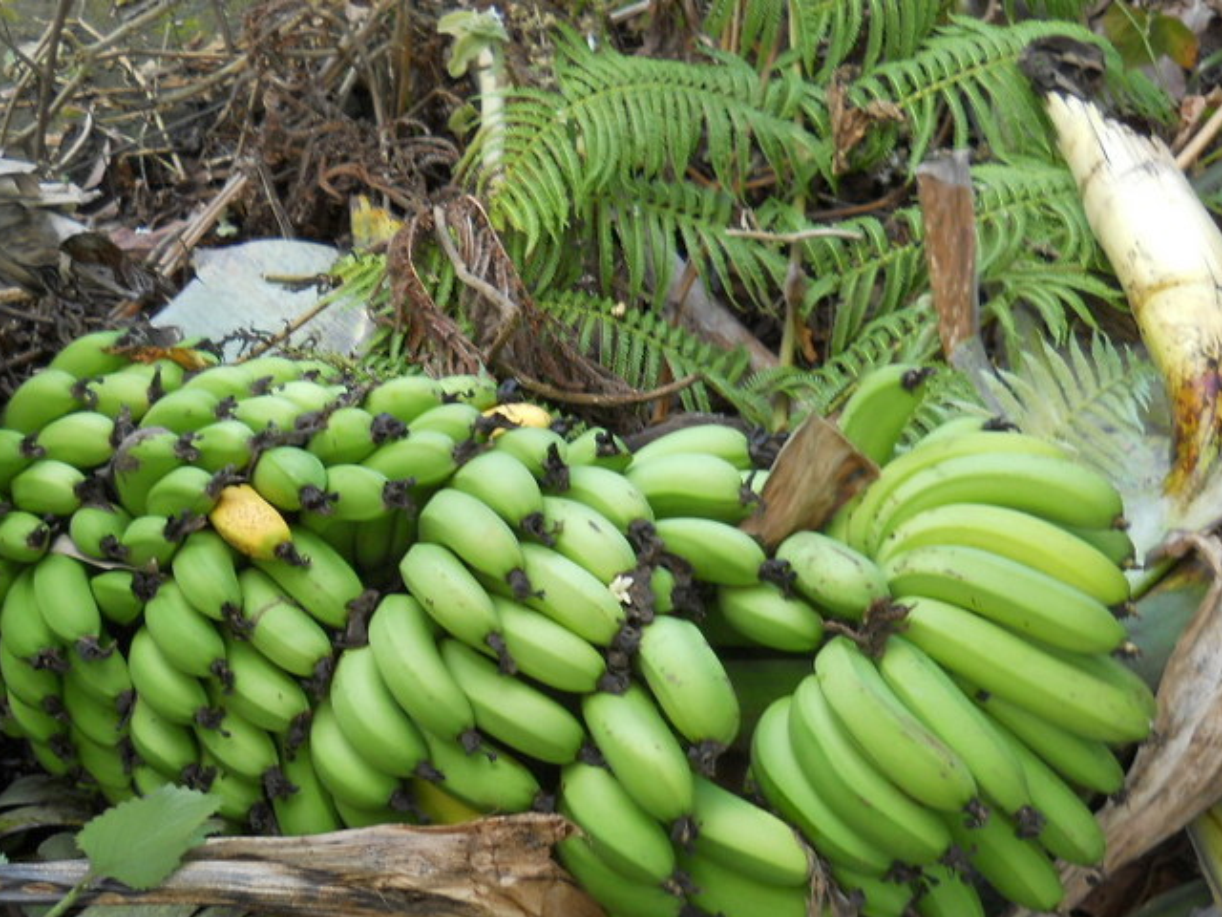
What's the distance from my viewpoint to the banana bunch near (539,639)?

105.5 centimeters.

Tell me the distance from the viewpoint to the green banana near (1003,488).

109.6 centimeters.

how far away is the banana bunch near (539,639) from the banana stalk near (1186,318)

59.6 centimeters.

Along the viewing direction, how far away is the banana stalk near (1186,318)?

135.5 centimeters.

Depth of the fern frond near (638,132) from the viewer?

152.6 centimeters.

